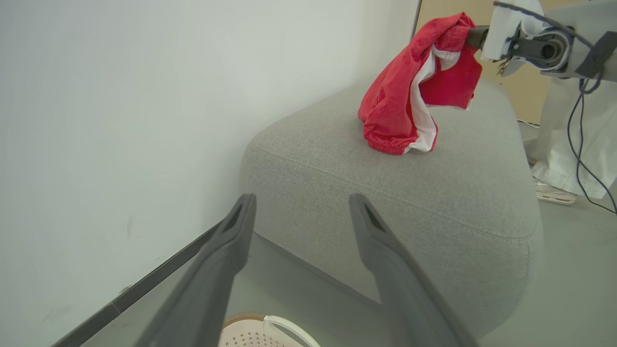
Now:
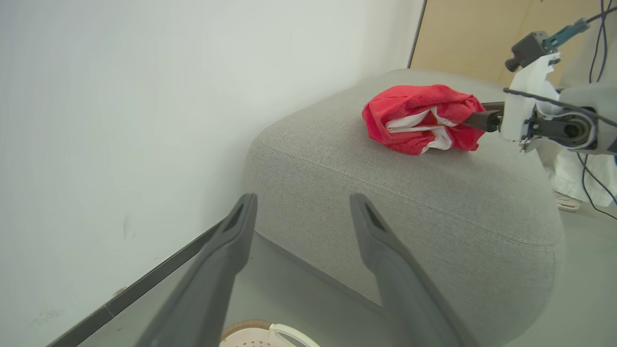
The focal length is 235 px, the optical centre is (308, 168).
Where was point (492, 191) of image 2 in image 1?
[469, 187]
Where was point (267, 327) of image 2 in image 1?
[261, 319]
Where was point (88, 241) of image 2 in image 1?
[95, 242]
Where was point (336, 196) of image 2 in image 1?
[324, 195]
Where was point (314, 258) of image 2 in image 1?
[307, 254]
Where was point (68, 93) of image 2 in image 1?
[73, 106]
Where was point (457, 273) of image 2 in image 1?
[436, 266]
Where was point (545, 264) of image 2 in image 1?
[519, 256]
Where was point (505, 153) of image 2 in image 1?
[487, 150]
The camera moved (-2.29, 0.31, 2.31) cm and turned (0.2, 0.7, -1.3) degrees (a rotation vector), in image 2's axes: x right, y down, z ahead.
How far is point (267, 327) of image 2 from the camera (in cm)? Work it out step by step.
Same point in image 1: (261, 319)
Lens distortion: small
Corrected for the turn = (261, 319) rotated by (-0.2, -0.7, 1.3) degrees = (254, 319)
Shift in x = 254 − 267 = -13 px
Pixels from centre = 254 − 308 = -54 px
Depth = (focal length × move right − pixels from centre × move ahead) / shift = (235 × (-2.29) − (-54) × 2.31) / (-13) = (-538.15 − (-124.74)) / (-13) = -413.41 / (-13) = 31.8 cm
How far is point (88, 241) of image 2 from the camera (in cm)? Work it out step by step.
Same point in image 1: (95, 242)
Lens distortion: too large to triangulate
Estimated depth ≈ 37.3 cm
